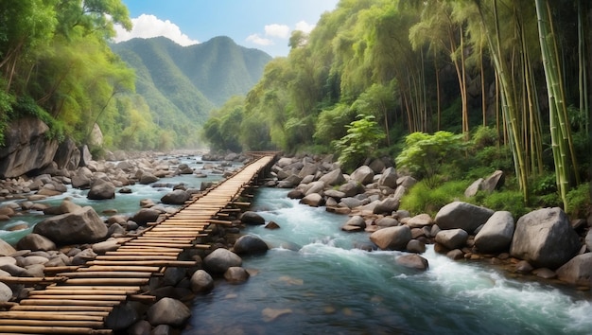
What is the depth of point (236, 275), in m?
5.793
